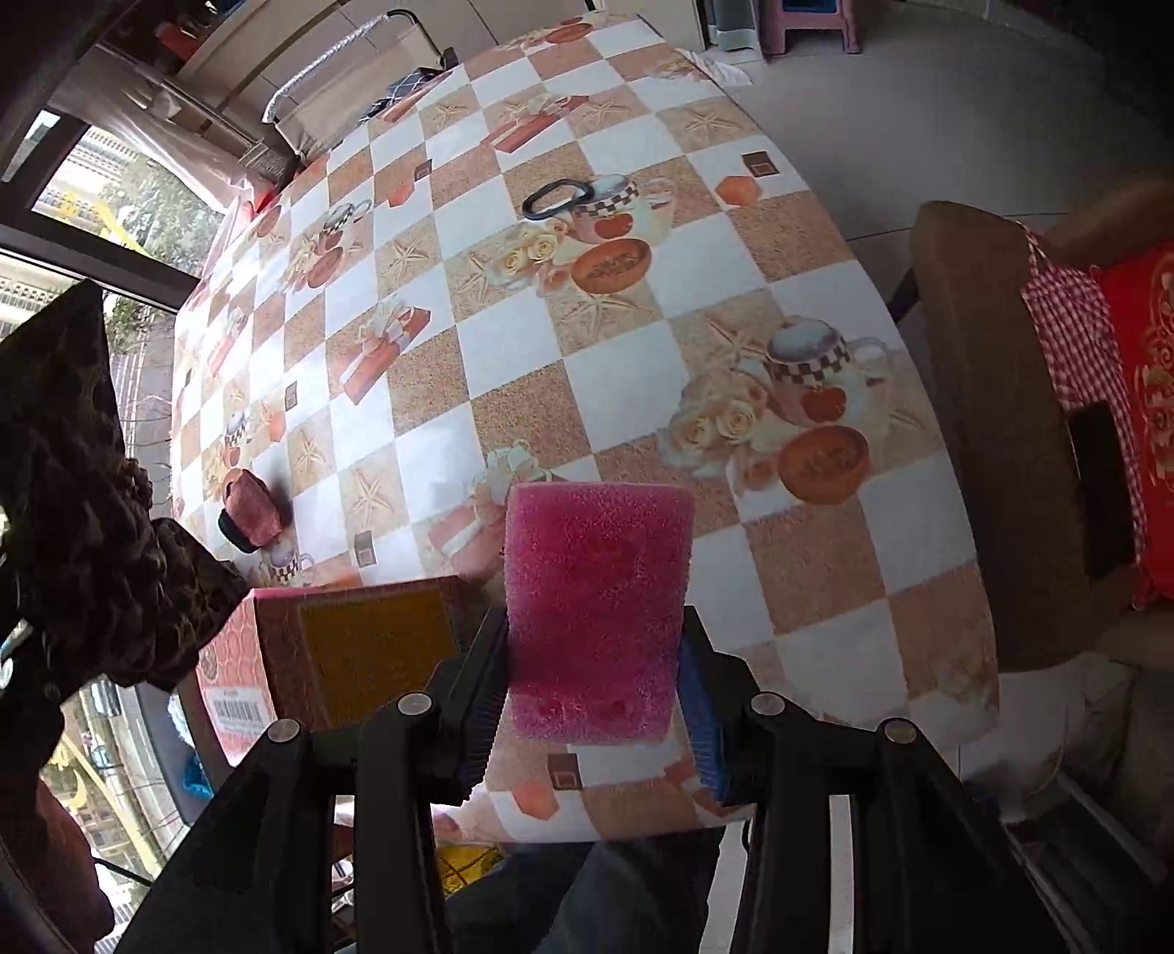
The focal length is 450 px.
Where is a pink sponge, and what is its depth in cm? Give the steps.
Pixel: (596, 558)
Endpoints: (507, 610), (681, 615)
Span in the image = √((681 - 507)² + (615 - 610)²) = 174 px
Actual span ≈ 4.2 cm
Distance from the camera = focal length × actual span / span in the image = 450 × 4.2 / 174 = 10.9 cm
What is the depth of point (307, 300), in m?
0.35
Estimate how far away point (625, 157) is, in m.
0.26
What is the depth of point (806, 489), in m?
0.22
